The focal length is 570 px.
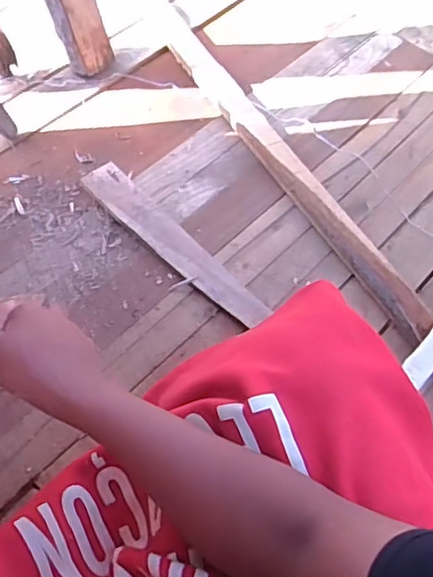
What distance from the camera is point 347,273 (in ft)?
2.731

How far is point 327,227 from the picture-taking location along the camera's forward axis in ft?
2.828

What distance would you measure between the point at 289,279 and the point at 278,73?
46.3cm

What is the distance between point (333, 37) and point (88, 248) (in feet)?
2.174

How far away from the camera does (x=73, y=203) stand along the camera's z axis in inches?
36.37

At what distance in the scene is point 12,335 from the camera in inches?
20.31

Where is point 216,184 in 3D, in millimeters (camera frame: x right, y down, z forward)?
(2, -167, 939)

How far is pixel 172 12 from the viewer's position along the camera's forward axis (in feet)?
3.734

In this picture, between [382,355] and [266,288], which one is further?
[266,288]

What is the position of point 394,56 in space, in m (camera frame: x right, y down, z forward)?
(0.341, -0.443, 1.093)

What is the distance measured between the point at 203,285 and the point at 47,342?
1.091 feet

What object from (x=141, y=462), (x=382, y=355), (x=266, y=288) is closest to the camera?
(x=141, y=462)

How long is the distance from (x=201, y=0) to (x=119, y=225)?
0.575m

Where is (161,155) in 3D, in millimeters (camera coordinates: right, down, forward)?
(-90, -222, 987)

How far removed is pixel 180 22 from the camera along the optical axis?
3.683 ft

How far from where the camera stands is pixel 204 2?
1187mm

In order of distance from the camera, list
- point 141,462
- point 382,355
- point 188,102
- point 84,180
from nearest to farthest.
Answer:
point 141,462
point 382,355
point 84,180
point 188,102

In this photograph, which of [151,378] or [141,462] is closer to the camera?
[141,462]

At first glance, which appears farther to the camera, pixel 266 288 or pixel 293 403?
pixel 266 288

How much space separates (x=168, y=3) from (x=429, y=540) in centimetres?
111.5

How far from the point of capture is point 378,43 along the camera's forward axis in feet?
3.683

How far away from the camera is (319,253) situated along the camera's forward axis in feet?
2.811

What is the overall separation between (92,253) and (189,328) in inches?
7.68
